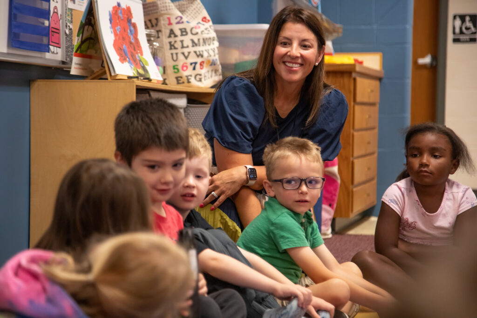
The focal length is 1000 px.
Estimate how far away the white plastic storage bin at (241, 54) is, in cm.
490.0
